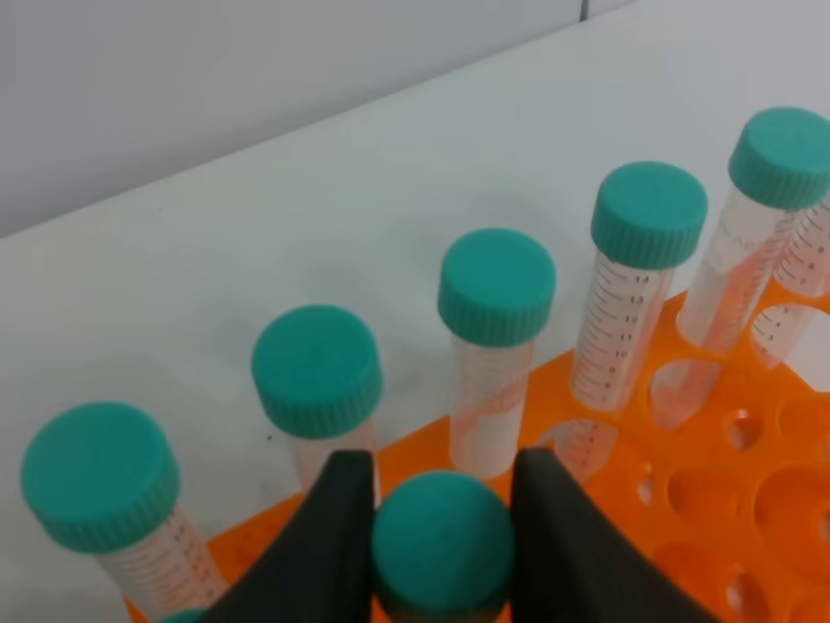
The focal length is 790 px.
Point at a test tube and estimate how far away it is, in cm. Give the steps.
Position in the image: (441, 552)
Opposite edges: (372, 547), (514, 547)
Size in pixels = 514 - 372 = 142 px
Physical size ~ 1.8 cm
Distance = focal length * physical size / size in pixels = 790 * 1.8 / 142 = 10.0 cm
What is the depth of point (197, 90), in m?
0.400
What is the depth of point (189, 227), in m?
0.368
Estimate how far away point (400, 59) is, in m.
0.460
